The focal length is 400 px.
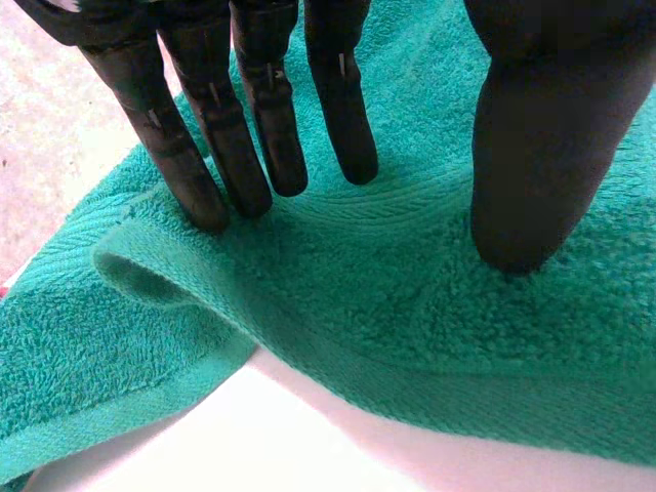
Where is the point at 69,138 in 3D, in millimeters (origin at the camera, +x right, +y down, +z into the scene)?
(-351, -149, 538)

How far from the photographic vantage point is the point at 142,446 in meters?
0.155

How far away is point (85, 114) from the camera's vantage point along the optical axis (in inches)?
21.36

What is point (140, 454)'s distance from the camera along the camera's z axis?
153 millimetres

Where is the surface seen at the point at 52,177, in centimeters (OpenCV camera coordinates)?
(-37.2, -9.7, 53.7)

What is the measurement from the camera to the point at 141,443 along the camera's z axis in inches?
6.13

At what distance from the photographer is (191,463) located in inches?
5.58

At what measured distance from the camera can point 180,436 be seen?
0.150m

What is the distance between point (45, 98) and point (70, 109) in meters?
0.028

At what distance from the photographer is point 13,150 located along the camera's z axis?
0.508 meters

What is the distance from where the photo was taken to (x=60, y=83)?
1.704ft

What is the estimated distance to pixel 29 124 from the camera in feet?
1.675

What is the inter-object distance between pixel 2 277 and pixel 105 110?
0.263 m

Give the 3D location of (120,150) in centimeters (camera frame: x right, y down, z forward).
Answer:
(-30.1, -14.3, 57.7)

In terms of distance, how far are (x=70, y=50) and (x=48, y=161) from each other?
0.147m

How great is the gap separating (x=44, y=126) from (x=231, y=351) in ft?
1.735

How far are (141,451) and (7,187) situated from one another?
1.706ft
